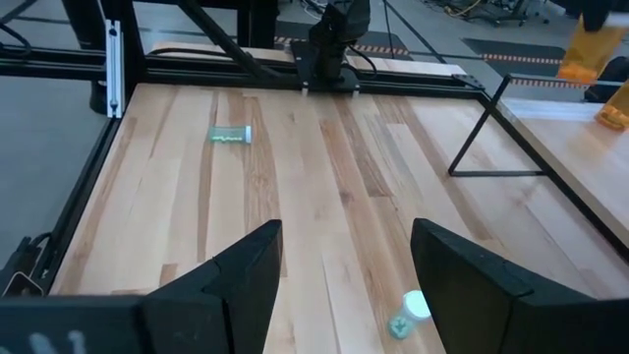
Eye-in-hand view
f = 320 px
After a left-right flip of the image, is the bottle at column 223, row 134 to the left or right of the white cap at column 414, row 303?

right

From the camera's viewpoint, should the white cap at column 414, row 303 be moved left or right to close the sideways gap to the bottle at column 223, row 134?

left

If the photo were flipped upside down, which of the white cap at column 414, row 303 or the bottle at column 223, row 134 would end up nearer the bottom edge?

the bottle

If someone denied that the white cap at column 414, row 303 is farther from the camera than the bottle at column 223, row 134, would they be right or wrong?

right

